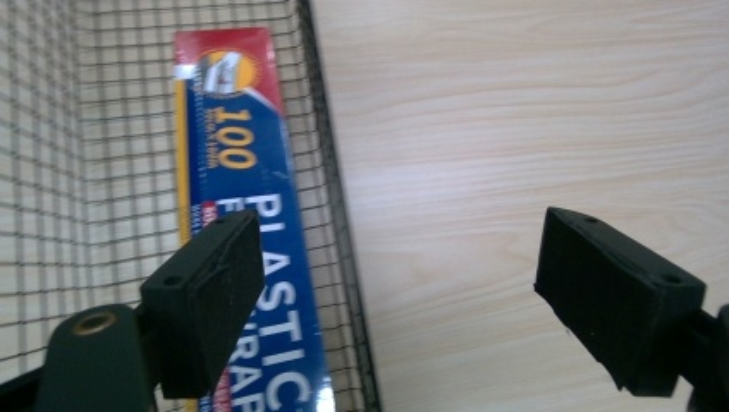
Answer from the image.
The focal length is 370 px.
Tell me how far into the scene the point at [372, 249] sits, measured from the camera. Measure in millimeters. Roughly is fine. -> About 250 mm.
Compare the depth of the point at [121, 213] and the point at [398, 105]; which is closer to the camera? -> The point at [121, 213], by the look of it.
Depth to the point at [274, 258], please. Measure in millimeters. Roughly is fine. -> About 162 mm from the camera.
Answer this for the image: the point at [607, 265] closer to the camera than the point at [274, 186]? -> Yes.
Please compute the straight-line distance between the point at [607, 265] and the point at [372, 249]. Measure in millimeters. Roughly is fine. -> Roughly 182 mm in a straight line.
